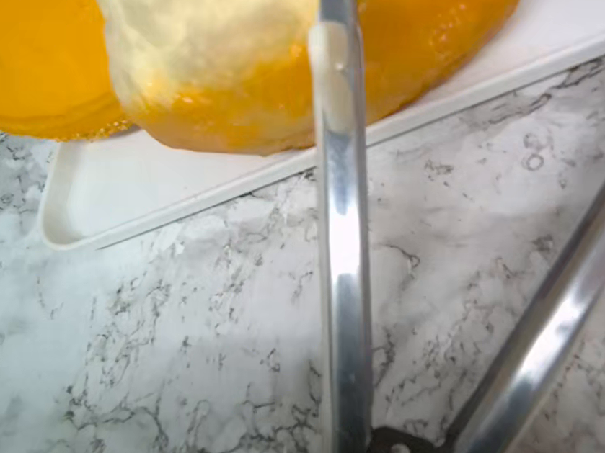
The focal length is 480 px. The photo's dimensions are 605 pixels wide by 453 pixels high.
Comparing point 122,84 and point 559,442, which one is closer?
point 559,442

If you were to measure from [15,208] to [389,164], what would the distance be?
231 mm

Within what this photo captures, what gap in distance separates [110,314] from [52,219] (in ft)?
0.211

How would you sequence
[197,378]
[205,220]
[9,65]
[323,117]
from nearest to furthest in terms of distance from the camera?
[323,117] < [197,378] < [205,220] < [9,65]

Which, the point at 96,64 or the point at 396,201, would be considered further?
the point at 96,64

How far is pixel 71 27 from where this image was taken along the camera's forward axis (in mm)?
219

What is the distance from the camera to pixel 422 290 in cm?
14.5

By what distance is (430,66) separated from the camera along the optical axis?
14.4cm

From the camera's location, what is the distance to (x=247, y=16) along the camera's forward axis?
0.416ft

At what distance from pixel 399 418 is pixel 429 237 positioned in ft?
0.169

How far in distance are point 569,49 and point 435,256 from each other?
0.074 m

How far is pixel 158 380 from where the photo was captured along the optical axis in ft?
0.630

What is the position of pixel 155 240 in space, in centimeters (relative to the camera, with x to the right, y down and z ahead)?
(-6.1, 0.6, 22.4)

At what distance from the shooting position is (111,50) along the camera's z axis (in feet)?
0.533

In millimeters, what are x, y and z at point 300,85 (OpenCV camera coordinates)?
(1, -37, 134)

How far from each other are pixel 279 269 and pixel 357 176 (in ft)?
0.287

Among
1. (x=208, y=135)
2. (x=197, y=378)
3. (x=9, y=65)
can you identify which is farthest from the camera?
(x=9, y=65)

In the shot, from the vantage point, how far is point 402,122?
0.169 meters

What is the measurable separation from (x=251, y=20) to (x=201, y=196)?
0.095 m

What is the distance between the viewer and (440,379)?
133mm

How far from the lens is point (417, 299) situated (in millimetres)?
145

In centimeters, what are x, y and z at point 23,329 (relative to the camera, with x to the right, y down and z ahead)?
(-12.7, 4.5, 25.2)
